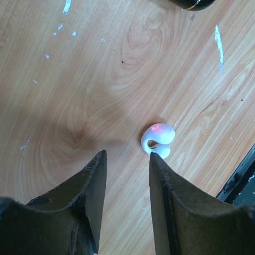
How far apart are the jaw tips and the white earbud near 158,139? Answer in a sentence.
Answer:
Distance from the claw tips to the white earbud near 158,139 is estimated at 28mm.
